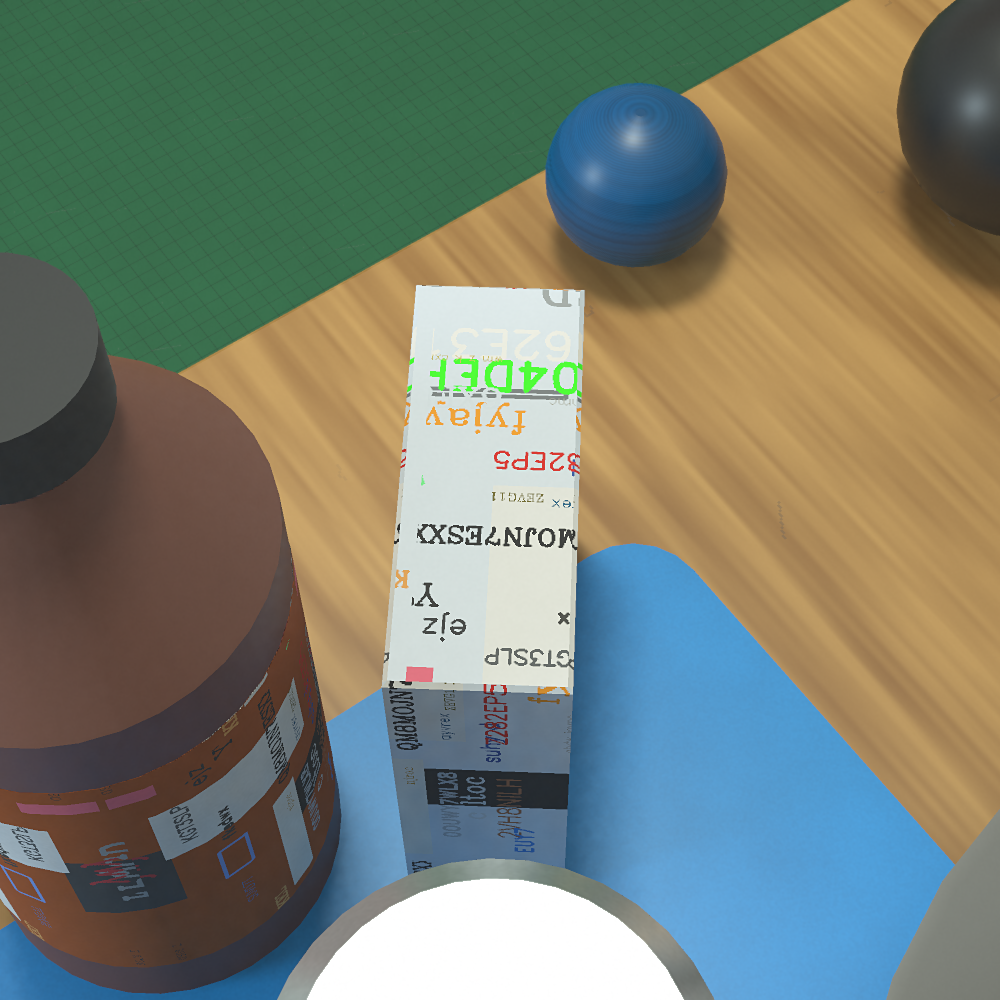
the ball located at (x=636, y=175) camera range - 408 mm
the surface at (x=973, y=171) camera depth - 410 mm
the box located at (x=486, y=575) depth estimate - 303 mm
